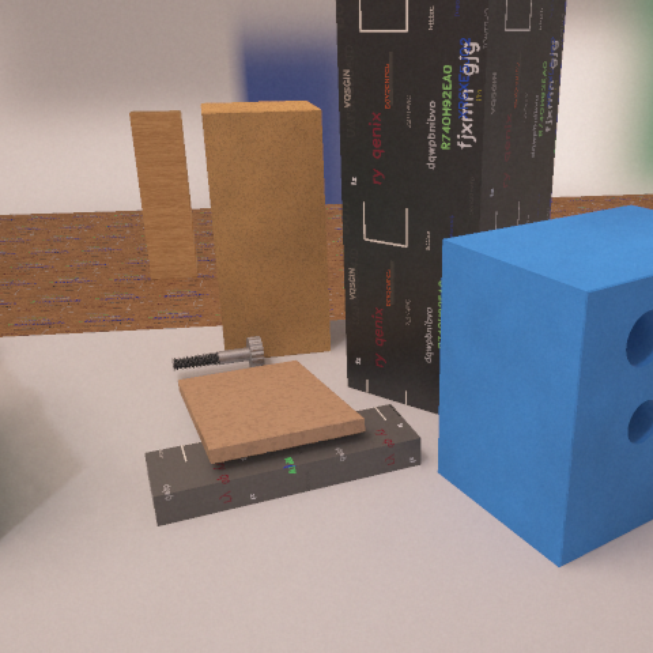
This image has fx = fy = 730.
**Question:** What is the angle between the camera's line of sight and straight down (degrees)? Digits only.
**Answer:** 68

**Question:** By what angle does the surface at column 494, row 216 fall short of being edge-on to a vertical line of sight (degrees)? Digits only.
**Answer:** 0

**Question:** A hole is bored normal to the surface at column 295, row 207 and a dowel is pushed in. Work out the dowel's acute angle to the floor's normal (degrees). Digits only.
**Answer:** 90

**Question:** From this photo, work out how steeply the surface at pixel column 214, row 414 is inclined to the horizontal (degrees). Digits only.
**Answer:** 10

